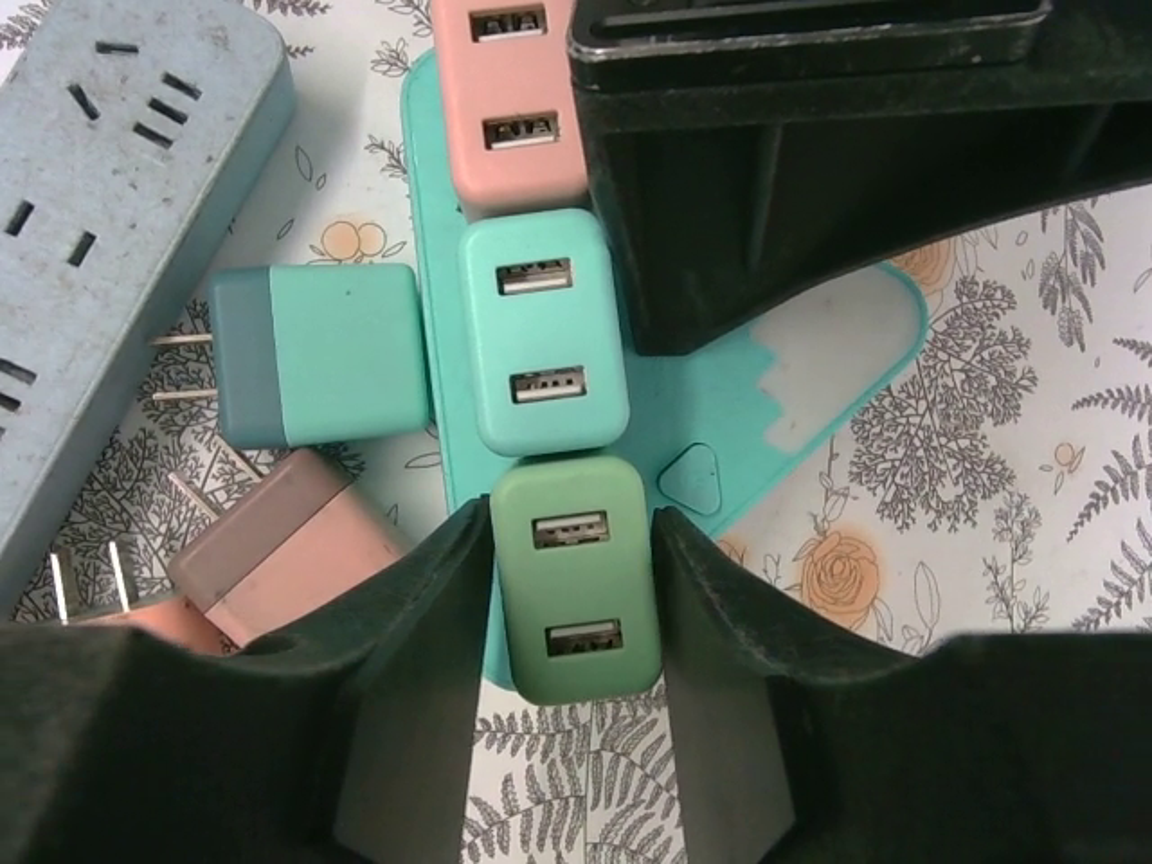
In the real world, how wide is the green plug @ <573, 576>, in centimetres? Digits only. 2.5
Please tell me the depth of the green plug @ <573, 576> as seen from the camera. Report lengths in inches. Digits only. 4.6
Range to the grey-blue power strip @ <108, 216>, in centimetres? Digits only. 15.0
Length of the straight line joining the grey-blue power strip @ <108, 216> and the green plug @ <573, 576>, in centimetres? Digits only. 12.6
